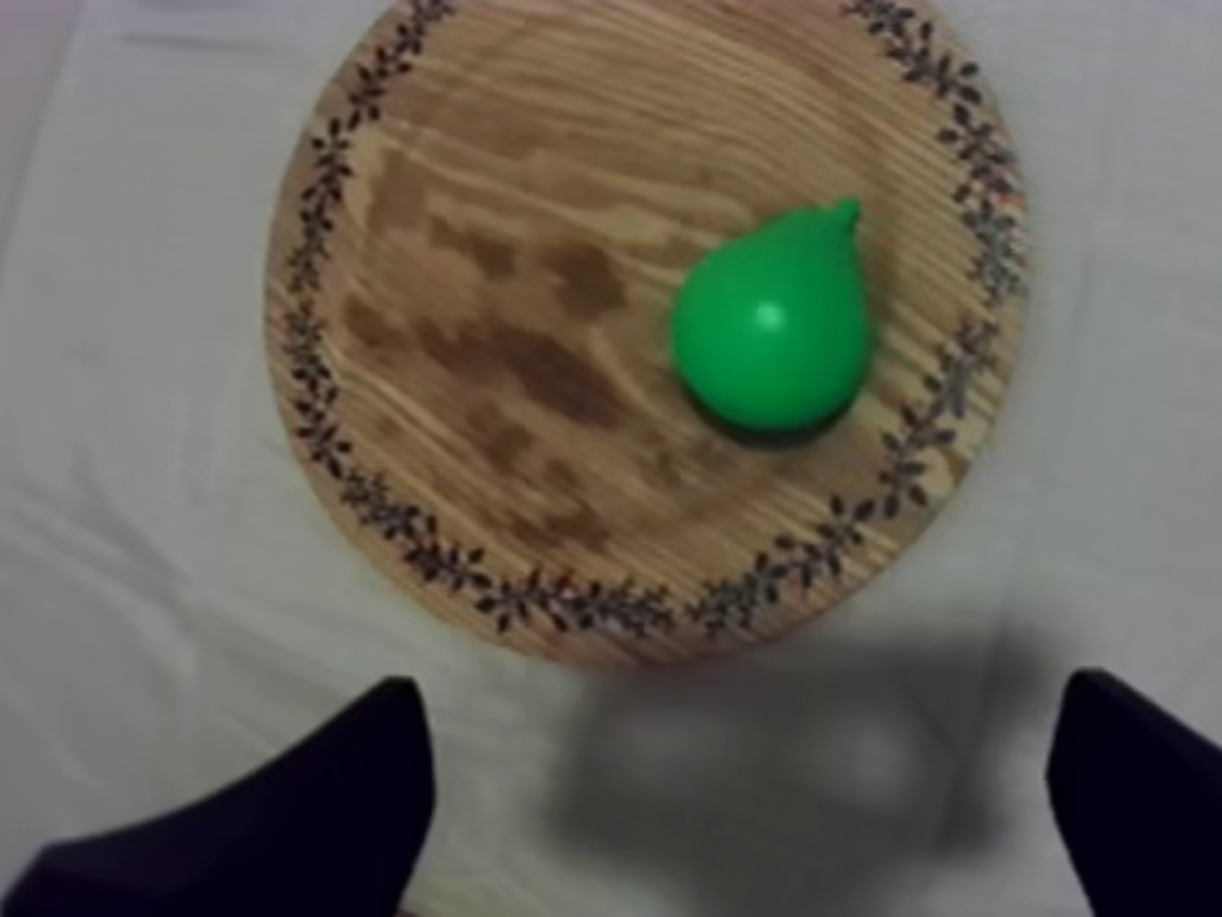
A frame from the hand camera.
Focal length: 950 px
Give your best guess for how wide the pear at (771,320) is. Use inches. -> My estimate is 2.6 in.
